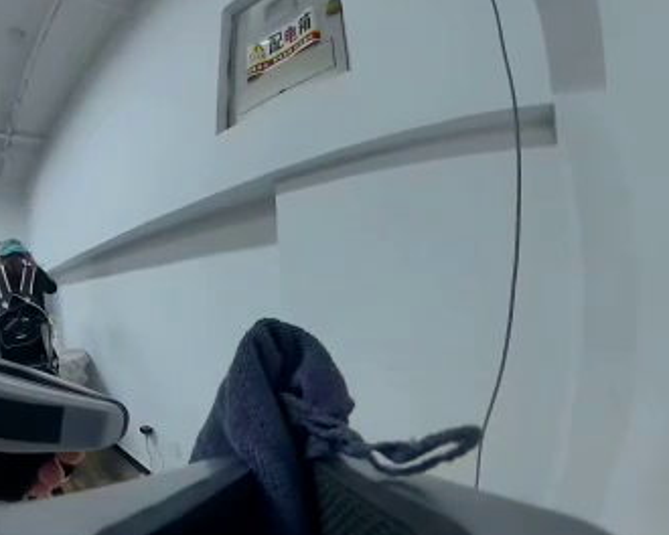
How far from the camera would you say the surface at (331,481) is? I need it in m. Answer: It's about 0.079 meters away.
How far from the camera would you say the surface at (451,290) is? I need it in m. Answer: It's about 0.607 meters away.
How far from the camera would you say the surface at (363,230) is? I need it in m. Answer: It's about 0.703 meters away.
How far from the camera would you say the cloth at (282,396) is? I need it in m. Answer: It's about 0.099 meters away.
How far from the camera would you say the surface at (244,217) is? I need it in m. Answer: It's about 1.049 meters away.
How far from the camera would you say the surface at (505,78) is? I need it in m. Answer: It's about 0.507 meters away.
